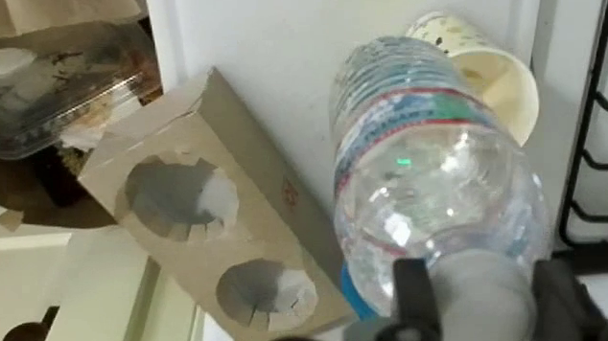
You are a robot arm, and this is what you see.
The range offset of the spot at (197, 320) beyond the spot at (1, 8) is 15.0cm.
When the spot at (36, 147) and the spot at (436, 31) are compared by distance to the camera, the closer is the spot at (436, 31).
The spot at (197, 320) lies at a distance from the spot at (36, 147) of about 26.4cm.
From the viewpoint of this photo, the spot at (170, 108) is 52.5cm away.
